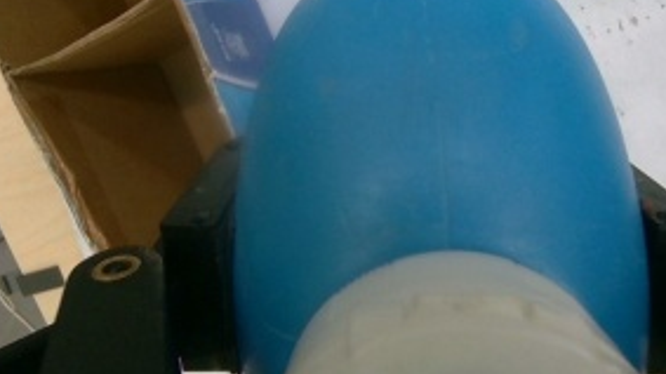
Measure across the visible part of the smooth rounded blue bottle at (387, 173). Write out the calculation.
True size ≈ 6.1 cm
Opposite edges: (238, 190), (622, 147)
Apparent size = sqrt((622 - 238)^2 + (190 - 147)^2) = 386 px
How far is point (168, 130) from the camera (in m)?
0.379
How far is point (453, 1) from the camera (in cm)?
8.2
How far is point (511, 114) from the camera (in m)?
0.074
